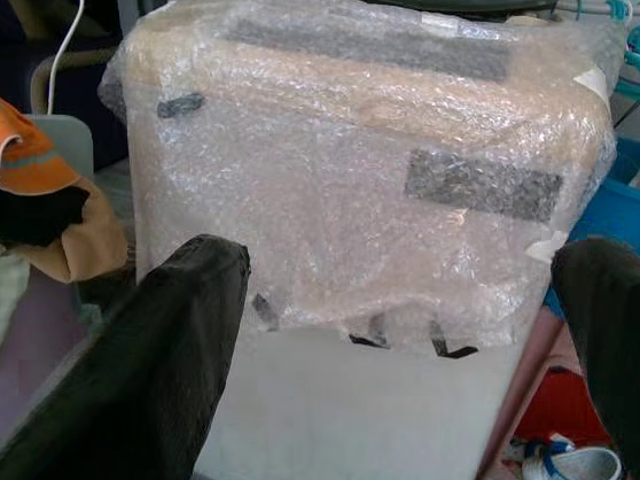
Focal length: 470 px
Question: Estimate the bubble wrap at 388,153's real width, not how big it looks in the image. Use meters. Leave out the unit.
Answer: 0.458

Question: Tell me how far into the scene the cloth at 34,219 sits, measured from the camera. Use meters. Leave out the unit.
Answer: 0.449

